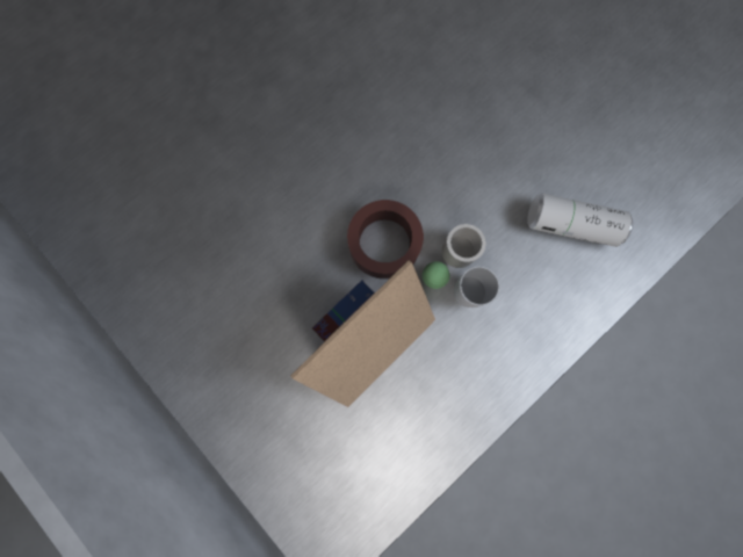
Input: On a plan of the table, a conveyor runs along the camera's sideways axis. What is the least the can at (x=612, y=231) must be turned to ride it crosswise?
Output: 77 deg
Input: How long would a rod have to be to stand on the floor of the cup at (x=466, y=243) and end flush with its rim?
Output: 4.7 cm
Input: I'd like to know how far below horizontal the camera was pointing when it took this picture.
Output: 81 deg
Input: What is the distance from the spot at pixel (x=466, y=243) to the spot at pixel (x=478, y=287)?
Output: 7.0 cm
